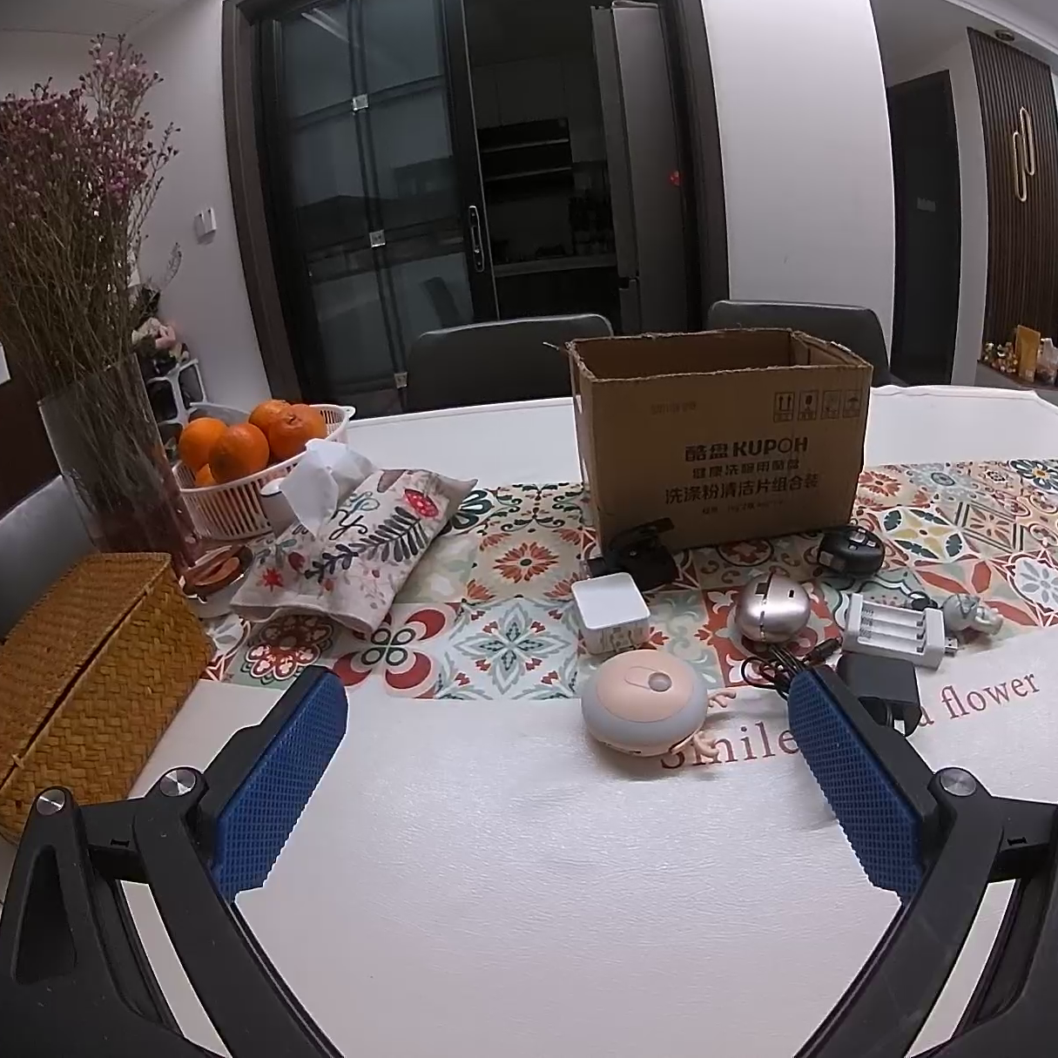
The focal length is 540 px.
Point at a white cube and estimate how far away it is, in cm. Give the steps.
Location: (614, 616)
Opposite edges: (579, 620), (646, 605)
Apparent size = sqrt((646 - 579)^2 + (620 - 605)^2) = 69 px
True size: about 4.5 cm
Depth = focal length * true size / apparent size = 540 * 4.5 / 69 = 35.2 cm
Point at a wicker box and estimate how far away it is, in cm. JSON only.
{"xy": [130, 635], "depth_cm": 26.6}
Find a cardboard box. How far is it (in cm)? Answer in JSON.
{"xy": [735, 434], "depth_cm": 37.5}
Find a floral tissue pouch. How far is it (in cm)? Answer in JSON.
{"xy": [347, 572], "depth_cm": 35.8}
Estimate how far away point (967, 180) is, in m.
1.81
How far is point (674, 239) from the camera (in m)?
1.56
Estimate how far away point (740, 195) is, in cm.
128.4
